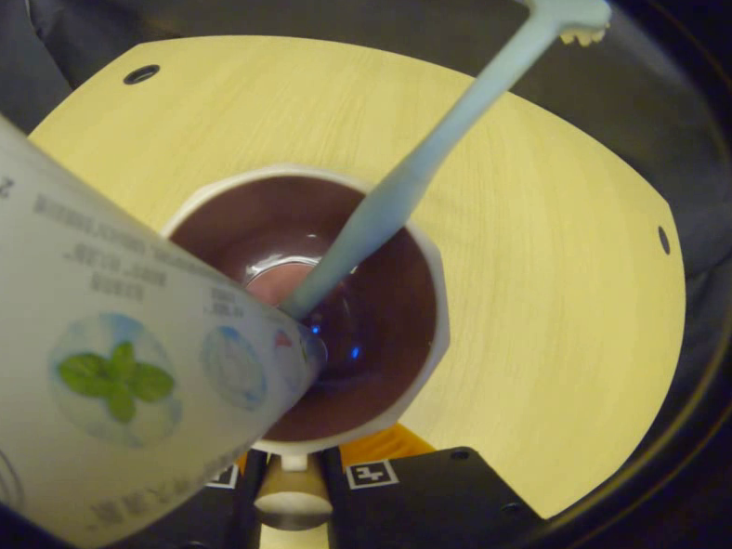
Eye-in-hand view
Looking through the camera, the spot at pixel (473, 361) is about 18.6 cm away.
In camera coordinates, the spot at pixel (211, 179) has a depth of 18.6 cm.
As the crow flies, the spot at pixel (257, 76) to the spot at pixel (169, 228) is 27.0 cm.
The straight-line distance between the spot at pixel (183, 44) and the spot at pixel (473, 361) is 54.9 cm.
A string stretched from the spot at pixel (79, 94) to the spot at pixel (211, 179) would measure 33.2 cm.
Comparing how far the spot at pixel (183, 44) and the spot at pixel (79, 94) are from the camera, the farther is the spot at pixel (183, 44).
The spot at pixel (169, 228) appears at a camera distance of 7.8 cm.
